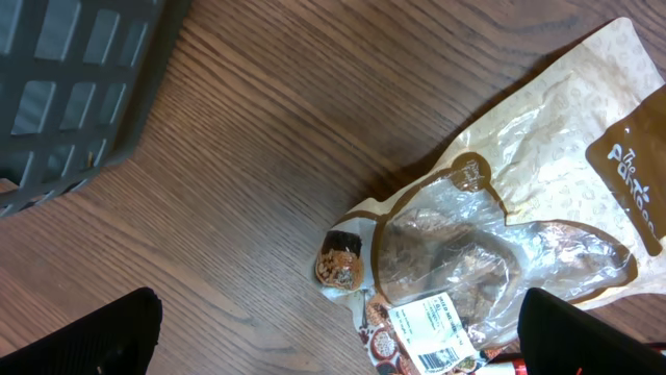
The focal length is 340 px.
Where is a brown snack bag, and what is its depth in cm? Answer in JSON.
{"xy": [533, 211], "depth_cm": 18.4}
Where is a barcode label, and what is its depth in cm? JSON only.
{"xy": [431, 332], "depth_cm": 20.8}
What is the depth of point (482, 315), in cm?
20.3
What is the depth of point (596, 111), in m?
0.169
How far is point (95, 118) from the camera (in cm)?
18.4
